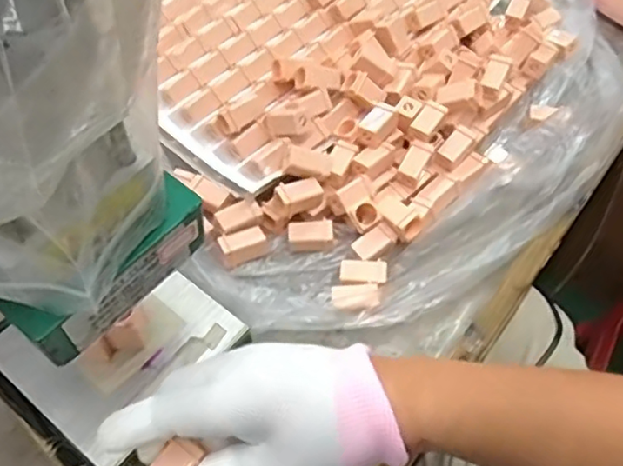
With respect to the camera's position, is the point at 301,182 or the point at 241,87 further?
the point at 241,87

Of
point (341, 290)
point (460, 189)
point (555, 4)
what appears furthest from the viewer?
point (555, 4)

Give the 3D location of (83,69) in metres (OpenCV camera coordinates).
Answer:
(-0.074, -0.053, 0.197)

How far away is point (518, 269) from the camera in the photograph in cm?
46.0

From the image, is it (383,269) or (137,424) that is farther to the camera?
(383,269)

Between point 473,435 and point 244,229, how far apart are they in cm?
24.8

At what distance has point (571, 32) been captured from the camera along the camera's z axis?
0.62m

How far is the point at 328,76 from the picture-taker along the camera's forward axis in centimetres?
51.8

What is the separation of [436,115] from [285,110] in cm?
12.5

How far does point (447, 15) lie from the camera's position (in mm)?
587

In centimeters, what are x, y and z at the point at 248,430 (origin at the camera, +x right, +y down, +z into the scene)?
(-2.8, 8.9, 27.6)

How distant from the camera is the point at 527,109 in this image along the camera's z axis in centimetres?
57.9

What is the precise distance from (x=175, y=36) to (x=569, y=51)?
0.38 metres

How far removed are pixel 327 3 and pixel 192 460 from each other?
0.45 m

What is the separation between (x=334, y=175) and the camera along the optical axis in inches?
19.41

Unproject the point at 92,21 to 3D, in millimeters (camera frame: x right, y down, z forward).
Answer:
(-70, -68, 197)

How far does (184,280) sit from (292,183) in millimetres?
117

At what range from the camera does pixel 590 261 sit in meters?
1.10

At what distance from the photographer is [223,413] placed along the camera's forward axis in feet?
0.90

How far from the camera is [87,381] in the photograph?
38.4cm

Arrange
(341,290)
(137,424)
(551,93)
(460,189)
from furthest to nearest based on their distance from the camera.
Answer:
(551,93) > (460,189) > (341,290) > (137,424)

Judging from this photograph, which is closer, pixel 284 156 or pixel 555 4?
pixel 284 156

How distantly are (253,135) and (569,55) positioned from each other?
33.4 centimetres
